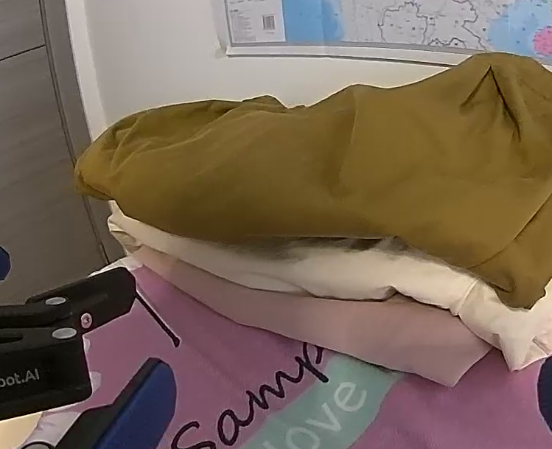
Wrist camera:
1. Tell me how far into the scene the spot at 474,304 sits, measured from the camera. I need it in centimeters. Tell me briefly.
The spot at 474,304 sits about 24.3 centimeters away.
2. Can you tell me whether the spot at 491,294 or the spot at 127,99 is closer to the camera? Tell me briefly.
The nearer one is the spot at 491,294.
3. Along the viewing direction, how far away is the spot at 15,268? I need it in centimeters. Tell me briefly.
126.3 centimeters or so.
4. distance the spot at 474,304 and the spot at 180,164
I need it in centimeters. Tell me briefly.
Just about 28.0 centimeters.
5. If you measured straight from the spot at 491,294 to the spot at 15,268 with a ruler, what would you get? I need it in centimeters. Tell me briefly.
That's roughly 140.6 centimeters.
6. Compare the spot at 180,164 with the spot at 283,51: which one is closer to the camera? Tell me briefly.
The spot at 180,164.
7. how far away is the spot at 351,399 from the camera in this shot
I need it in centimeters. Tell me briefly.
Its depth is about 26.2 centimeters.
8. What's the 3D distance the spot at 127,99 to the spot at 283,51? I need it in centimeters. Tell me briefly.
Roughly 64.4 centimeters.
